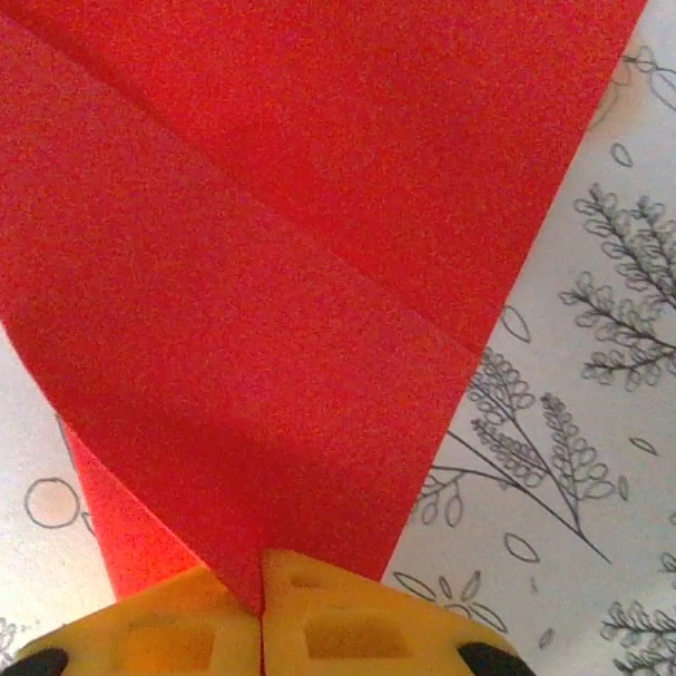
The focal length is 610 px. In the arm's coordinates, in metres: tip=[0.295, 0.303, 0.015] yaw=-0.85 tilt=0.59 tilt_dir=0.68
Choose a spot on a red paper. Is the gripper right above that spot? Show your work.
Red paper: at (250, 294)
Spot straight below the gripper: (260, 577)
Gap right in the image ≈ 0.000 m
Gap up in the image ≈ 0.045 m
Image right, in the arm's axes = (cos(yaw), sin(yaw)) = (cos(-0.85), sin(-0.85)) = (0.660, -0.751)
Image up, in the arm's axes = (-sin(yaw), cos(yaw)) = (0.751, 0.660)
Move = gap right × image right + gap up × image up = 0.000 × (0.660, -0.751) + 0.045 × (0.751, 0.660) = (0.034, 0.030) m
Goal = tip + move = (0.295, 0.303) + (0.034, 0.030) = (0.329, 0.333) m
Distance to move = √(0.034² + 0.030²) = 0.045 m
Lined up (within 0.02 m)? 0.045 ≥ 0.02, so no
